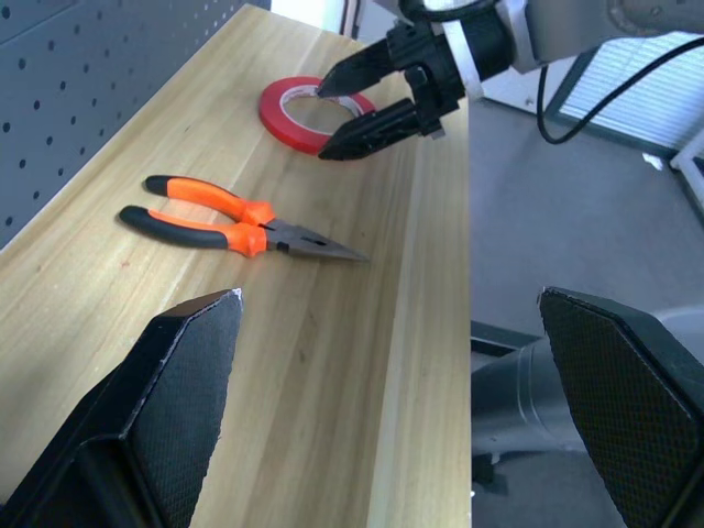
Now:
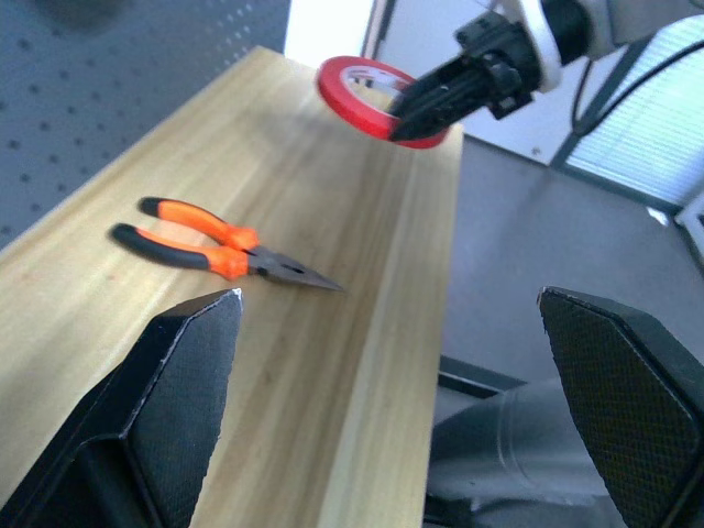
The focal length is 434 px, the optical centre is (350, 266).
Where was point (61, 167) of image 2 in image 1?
[58, 149]
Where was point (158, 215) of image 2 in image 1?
[167, 193]
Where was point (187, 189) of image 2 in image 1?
[193, 164]
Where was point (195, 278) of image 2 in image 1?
[214, 259]
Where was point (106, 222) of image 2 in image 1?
[113, 205]
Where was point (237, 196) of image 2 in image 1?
[245, 168]
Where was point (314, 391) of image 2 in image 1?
[349, 365]
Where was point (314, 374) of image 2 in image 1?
[347, 349]
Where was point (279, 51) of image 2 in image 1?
[268, 8]
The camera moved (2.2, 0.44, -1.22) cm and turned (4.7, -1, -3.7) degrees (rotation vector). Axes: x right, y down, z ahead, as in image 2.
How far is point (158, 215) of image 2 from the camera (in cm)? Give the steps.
Match in image 1: (167, 193)
Lens distortion: small
Corrected for the turn = (167, 193) rotated by (-4.7, 1, 3.7) degrees = (182, 218)
Parallax in x = 182 - 158 = 24 px
Pixels from centre = 182 - 350 = -168 px
Depth = (focal length · move right - pixels from centre · move ahead) / parallax = (434 · 2.2 - (-168) · (-1.22)) / 24 = (954.8 - 204.96) / 24 = 749.84 / 24 = 31.2 cm
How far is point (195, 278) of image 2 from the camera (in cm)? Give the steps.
Match in image 1: (214, 259)
Lens distortion: small
Corrected for the turn = (214, 259) rotated by (-4.7, 1, 3.7) degrees = (222, 286)
Parallax in x = 222 - 195 = 27 px
Pixels from centre = 222 - 350 = -128 px
Depth = (focal length · move right - pixels from centre · move ahead) / parallax = (434 · 2.2 - (-128) · (-1.22)) / 27 = (954.8 - 156.16) / 27 = 798.64 / 27 = 29.6 cm
